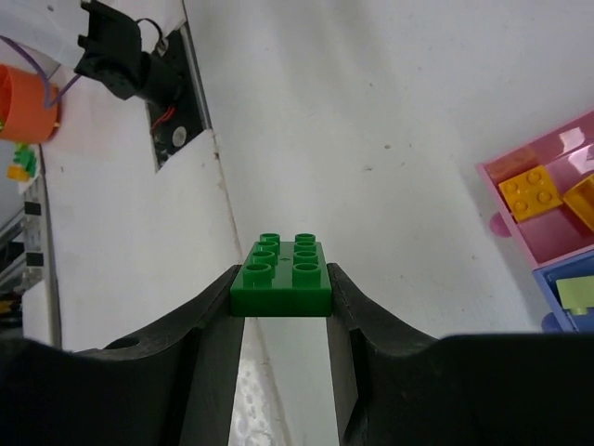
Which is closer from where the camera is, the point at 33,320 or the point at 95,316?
the point at 95,316

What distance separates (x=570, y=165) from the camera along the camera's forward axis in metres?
0.27

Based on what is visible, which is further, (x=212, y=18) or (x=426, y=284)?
(x=212, y=18)

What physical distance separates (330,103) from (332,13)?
106 mm

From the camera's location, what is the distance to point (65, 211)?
715 millimetres

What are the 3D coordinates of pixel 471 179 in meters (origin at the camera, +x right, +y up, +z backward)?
(0.145, 0.039, -0.308)

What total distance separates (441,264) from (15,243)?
0.88 metres

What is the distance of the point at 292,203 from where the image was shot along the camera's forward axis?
40.9cm

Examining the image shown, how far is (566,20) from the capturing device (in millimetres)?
282

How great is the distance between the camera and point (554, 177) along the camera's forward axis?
27.0cm

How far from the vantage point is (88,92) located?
0.72 meters

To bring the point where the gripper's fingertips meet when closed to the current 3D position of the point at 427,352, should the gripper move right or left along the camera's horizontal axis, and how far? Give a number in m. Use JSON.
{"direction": "right", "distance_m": 0.019}

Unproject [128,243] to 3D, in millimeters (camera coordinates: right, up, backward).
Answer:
(-269, -29, -577)

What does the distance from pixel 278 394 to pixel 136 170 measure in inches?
16.11

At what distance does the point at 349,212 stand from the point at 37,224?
2.298 feet

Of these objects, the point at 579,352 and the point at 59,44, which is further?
the point at 59,44

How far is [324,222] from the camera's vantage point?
0.38 meters

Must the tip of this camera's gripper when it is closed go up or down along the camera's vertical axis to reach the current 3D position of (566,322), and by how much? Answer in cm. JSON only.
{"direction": "down", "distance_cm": 3.5}

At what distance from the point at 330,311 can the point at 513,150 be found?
0.19 metres

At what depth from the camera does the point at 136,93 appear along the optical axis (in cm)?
49.0

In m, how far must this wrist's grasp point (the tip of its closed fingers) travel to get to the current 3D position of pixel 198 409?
0.08

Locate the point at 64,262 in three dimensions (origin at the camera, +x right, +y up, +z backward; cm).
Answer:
(-44.8, -7.0, -69.4)

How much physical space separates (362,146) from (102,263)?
1.600ft

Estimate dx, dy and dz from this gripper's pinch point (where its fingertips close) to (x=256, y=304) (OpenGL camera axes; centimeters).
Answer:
(-0.8, -0.5, 3.4)

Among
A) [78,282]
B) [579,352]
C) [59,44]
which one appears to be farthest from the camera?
[78,282]

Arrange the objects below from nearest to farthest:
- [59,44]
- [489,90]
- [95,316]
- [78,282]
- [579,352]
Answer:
1. [579,352]
2. [489,90]
3. [59,44]
4. [95,316]
5. [78,282]

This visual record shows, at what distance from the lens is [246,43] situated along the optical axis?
47.9 cm
